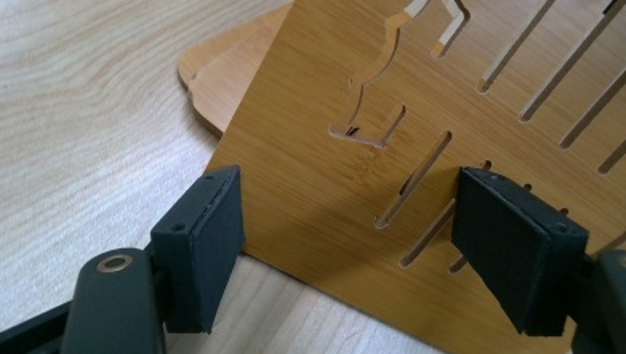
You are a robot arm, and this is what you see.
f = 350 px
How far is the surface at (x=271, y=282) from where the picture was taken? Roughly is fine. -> Close to 111 millimetres.
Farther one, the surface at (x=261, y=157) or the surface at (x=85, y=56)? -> The surface at (x=85, y=56), it's more distant.
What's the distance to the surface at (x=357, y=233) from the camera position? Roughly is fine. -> Somewhere near 96 millimetres.
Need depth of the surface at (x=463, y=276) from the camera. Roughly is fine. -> Close to 99 millimetres.
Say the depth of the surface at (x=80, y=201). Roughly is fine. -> Estimated at 102 millimetres.
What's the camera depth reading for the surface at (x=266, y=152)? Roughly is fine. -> The depth is 90 millimetres.
